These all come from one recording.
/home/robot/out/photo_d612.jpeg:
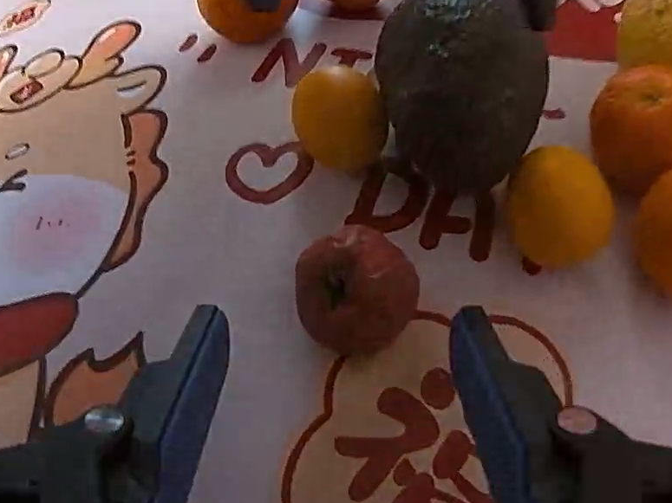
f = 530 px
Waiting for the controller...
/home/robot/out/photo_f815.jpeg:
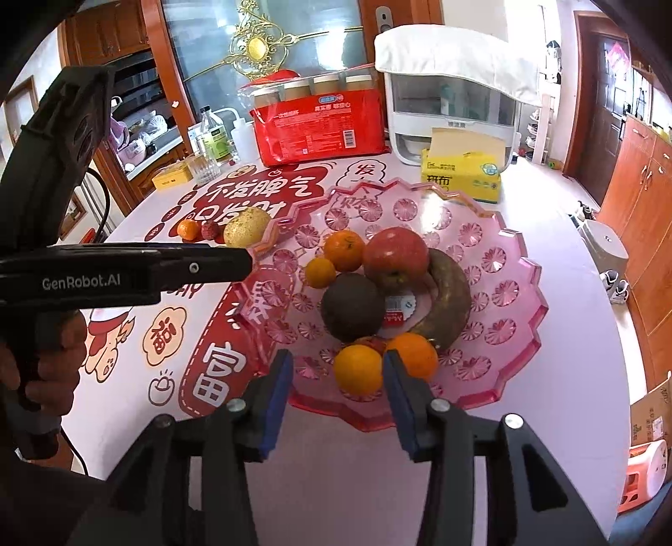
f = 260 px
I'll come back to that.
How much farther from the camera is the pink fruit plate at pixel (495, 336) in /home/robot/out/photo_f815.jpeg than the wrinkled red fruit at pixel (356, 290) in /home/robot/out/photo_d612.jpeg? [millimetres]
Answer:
52 millimeters.
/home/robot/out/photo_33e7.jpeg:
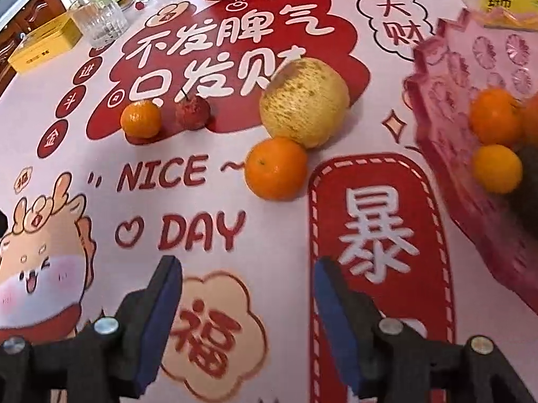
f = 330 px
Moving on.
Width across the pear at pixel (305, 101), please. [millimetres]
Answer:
About 61 millimeters.
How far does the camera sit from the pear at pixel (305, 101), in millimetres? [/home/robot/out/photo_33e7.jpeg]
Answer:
About 215 millimeters.
